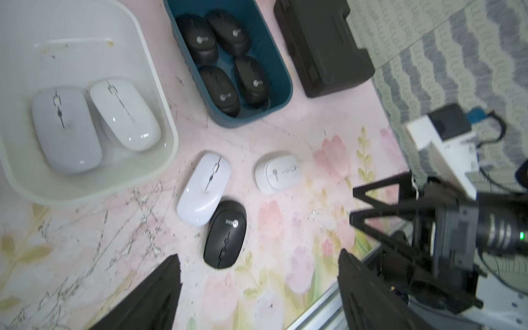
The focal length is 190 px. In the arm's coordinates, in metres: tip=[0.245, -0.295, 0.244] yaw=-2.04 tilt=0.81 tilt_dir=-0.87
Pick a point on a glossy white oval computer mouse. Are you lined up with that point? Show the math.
Glossy white oval computer mouse: at (63, 123)
Spot straight below the gripper: (207, 231)
Offset right in the picture ≈ -0.190 m
Offset up in the picture ≈ 0.129 m
Picture right, in the arm's axes = (cos(yaw), sin(yaw)) = (cos(-2.04), sin(-2.04)) = (-0.452, -0.892)
Picture up, in the arm's axes = (-sin(yaw), cos(yaw)) = (0.892, -0.452)
Move = offset right × picture right + offset up × picture up = -0.190 × (-0.452, -0.892) + 0.129 × (0.892, -0.452) = (0.201, 0.111) m
Goal = tip + move = (0.245, -0.295) + (0.201, 0.111) = (0.446, -0.184) m
Distance to move = √(0.201² + 0.111²) = 0.230 m
Lined up (within 0.02 m)? 0.230 ≥ 0.02, so no
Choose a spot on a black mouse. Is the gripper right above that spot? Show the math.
Black mouse: at (228, 222)
Spot straight below the gripper: (207, 231)
Offset right in the picture ≈ 0.029 m
Offset up in the picture ≈ 0.012 m
Picture right, in the arm's axes = (cos(yaw), sin(yaw)) = (cos(-2.04), sin(-2.04)) = (-0.452, -0.892)
Picture up, in the arm's axes = (-sin(yaw), cos(yaw)) = (0.892, -0.452)
Move = offset right × picture right + offset up × picture up = 0.029 × (-0.452, -0.892) + 0.012 × (0.892, -0.452) = (-0.002, -0.031) m
Goal = tip + move = (0.245, -0.295) + (-0.002, -0.031) = (0.243, -0.326) m
Distance to move = √((-0.002)² + (-0.031)²) = 0.031 m
Lined up (within 0.02 m)? 0.031 ≥ 0.02, so no
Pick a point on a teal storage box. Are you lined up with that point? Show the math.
Teal storage box: at (244, 10)
Spot straight below the gripper: (207, 231)
Offset right in the picture ≈ 0.040 m
Offset up in the picture ≈ 0.390 m
Picture right, in the arm's axes = (cos(yaw), sin(yaw)) = (cos(-2.04), sin(-2.04)) = (-0.452, -0.892)
Picture up, in the arm's axes = (-sin(yaw), cos(yaw)) = (0.892, -0.452)
Move = offset right × picture right + offset up × picture up = 0.040 × (-0.452, -0.892) + 0.390 × (0.892, -0.452) = (0.330, -0.212) m
Goal = tip + move = (0.245, -0.295) + (0.330, -0.212) = (0.575, -0.507) m
Distance to move = √(0.330² + (-0.212)²) = 0.392 m
Lined up (within 0.02 m)? 0.392 ≥ 0.02, so no
